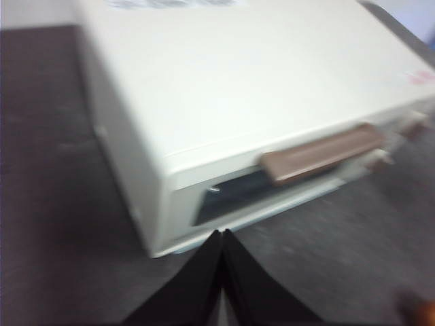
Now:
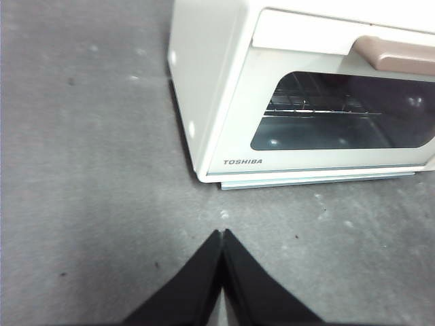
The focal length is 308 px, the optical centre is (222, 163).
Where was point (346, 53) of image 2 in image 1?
[252, 165]
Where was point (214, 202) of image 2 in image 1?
[171, 266]
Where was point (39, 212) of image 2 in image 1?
out of view
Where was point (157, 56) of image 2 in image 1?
[84, 110]
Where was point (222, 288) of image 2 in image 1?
on the gripper
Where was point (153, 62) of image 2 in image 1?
[81, 119]
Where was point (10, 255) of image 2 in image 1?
out of view
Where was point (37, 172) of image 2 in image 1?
out of view
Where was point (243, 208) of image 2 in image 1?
hidden
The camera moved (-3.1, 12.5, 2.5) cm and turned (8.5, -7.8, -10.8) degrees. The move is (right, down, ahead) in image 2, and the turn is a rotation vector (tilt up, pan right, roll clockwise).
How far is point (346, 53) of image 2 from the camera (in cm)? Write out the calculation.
Match in image 1: (252, 165)
Lens distortion: small
With the camera's turn undone = (252, 165) rotated by (-8.5, 7.8, 10.8) degrees = (290, 221)
Disparity in y = 221 - 53 = 168 px
Pixels from centre = 221 - 163 = 58 px
Depth = (focal length · move down - pixels from centre · move ahead) / disparity = (308 · 12.5 - 58 · 2.5) / 168 = (3850 - 145) / 168 = 3705 / 168 = 22.1 cm
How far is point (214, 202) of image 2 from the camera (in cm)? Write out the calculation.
Match in image 1: (171, 266)
Lens distortion: small
With the camera's turn undone = (171, 266) rotated by (-8.5, 7.8, 10.8) degrees = (188, 309)
Disparity in y = 309 - 202 = 107 px
Pixels from centre = 309 - 163 = 146 px
Depth = (focal length · move down - pixels from centre · move ahead) / disparity = (308 · 12.5 - 146 · 2.5) / 107 = (3850 - 365) / 107 = 3485 / 107 = 32.6 cm
